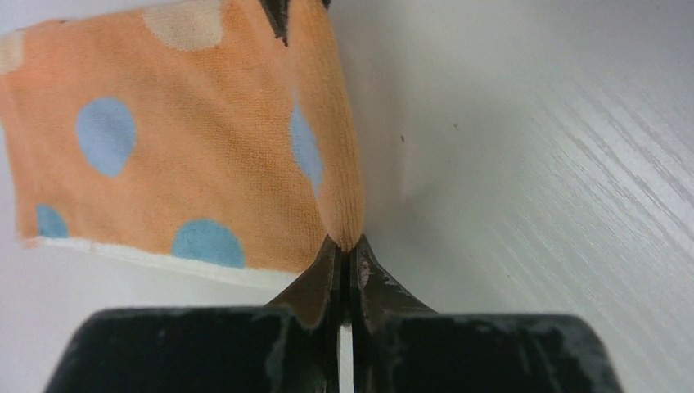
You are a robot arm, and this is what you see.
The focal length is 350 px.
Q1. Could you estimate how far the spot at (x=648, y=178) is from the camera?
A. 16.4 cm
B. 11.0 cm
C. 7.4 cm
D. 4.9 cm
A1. B.

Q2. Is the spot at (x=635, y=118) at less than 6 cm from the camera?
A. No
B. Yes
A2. A.

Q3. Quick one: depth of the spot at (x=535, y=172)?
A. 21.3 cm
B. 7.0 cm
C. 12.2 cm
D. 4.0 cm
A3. C.

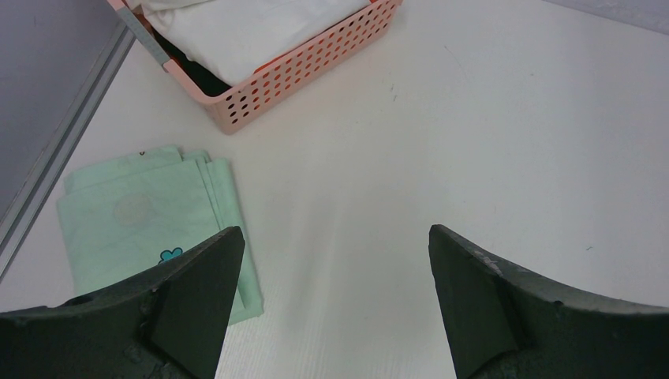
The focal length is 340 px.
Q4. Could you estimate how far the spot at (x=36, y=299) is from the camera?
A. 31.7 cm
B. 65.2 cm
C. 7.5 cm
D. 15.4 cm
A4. A.

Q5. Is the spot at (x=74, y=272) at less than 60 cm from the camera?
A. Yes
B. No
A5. A.

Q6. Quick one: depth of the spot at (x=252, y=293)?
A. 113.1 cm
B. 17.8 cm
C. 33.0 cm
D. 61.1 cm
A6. C.

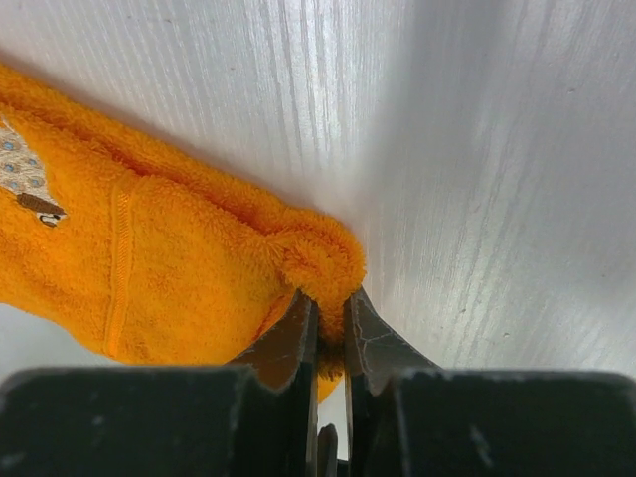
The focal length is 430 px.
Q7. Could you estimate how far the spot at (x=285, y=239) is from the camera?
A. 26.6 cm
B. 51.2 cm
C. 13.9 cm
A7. C.

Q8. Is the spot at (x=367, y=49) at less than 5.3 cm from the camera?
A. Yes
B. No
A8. B.

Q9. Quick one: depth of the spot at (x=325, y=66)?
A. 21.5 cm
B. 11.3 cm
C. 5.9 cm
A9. B.

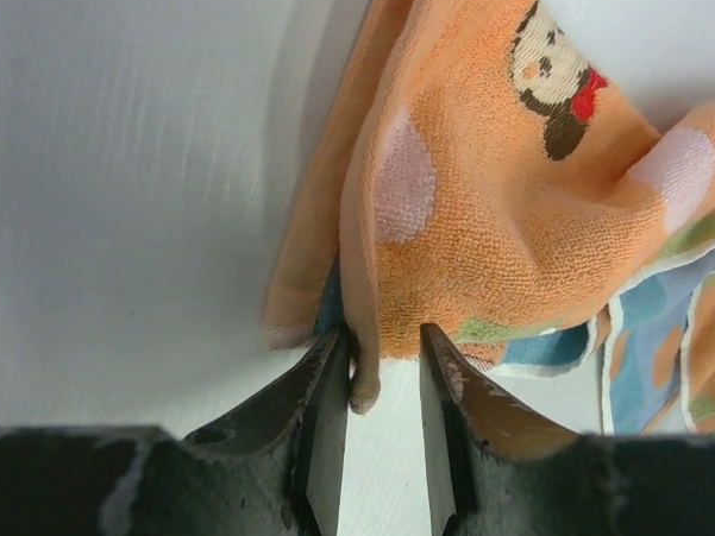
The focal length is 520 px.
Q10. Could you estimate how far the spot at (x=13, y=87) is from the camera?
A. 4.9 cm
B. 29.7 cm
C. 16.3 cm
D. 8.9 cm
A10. D.

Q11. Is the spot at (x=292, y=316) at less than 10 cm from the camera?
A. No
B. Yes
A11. A.

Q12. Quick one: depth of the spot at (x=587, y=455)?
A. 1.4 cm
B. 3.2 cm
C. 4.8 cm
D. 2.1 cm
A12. B.

